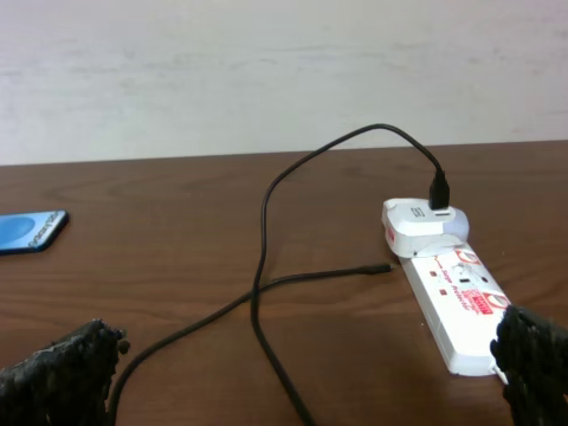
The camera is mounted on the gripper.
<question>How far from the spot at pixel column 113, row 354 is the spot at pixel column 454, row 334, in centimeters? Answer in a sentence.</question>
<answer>The straight-line distance between the spot at pixel column 454, row 334 and the spot at pixel column 113, row 354 is 23.9 cm.</answer>
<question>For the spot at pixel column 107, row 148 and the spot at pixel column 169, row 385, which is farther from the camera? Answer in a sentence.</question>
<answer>Depth comparison of the spot at pixel column 107, row 148 and the spot at pixel column 169, row 385: the farther is the spot at pixel column 107, row 148.</answer>
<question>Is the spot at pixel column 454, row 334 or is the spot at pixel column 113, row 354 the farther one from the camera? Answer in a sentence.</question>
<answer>Measured from the camera, the farther of the spot at pixel column 454, row 334 and the spot at pixel column 113, row 354 is the spot at pixel column 454, row 334.</answer>
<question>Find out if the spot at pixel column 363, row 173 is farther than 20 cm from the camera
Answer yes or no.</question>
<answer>Yes</answer>
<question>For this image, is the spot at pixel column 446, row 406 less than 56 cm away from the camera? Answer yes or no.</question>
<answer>Yes</answer>
